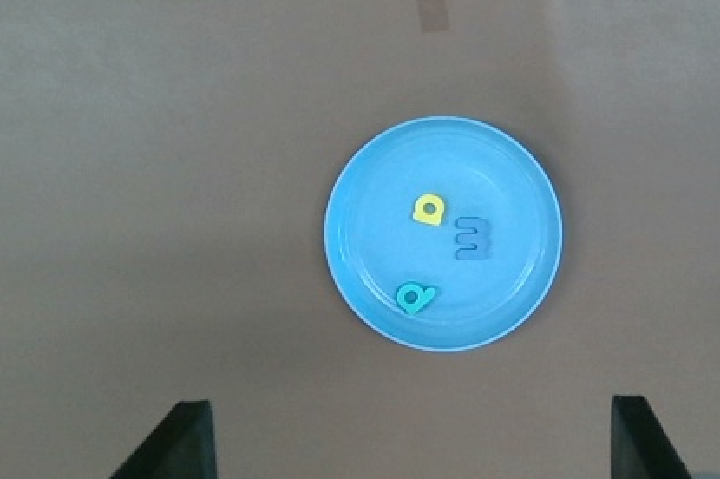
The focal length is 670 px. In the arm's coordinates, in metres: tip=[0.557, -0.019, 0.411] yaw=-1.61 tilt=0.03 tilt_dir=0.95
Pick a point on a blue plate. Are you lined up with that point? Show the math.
Blue plate: pixel (443, 214)
Going straight down, the gripper lands at: (461, 195)
Offset right in the picture ≈ -0.016 m
Offset up in the picture ≈ -0.016 m
Picture right, in the arm's axes = (cos(yaw), sin(yaw)) = (cos(-1.61), sin(-1.61)) = (-0.039, -0.999)
Picture up, in the arm's axes = (-sin(yaw), cos(yaw)) = (0.999, -0.039)
Move = offset right × picture right + offset up × picture up = -0.016 × (-0.039, -0.999) + (-0.016) × (0.999, -0.039) = (-0.015, 0.017) m
New position = tip + move = (0.557, -0.019) + (-0.015, 0.017) = (0.542, -0.002) m
Length of the move = √((-0.015)² + 0.017²) = 0.023 m
Lined up (within 0.02 m)? 0.023 ≥ 0.02, so no
